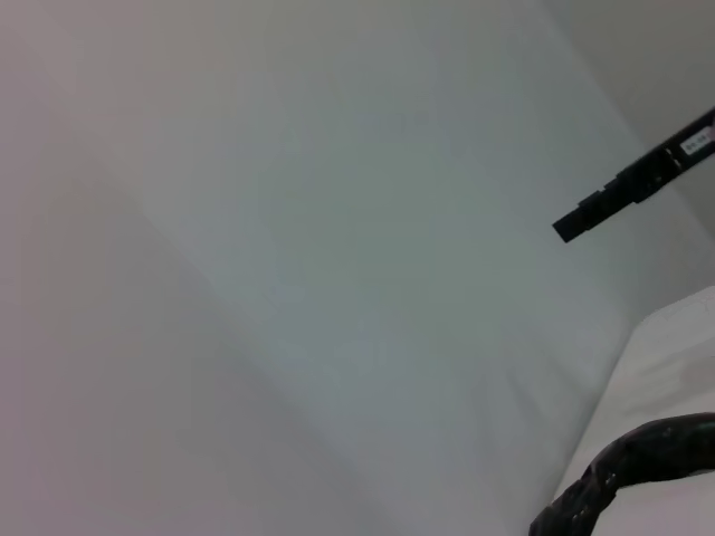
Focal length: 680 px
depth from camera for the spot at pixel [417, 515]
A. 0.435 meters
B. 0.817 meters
A
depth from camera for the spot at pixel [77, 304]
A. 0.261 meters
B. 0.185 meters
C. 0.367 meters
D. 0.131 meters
C
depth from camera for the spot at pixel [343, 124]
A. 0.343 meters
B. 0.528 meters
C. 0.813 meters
B
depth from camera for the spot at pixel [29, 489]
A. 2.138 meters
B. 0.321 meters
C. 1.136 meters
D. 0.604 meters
B
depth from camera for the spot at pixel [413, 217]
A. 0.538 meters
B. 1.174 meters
A
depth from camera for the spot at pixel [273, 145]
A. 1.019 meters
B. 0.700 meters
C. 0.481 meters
C
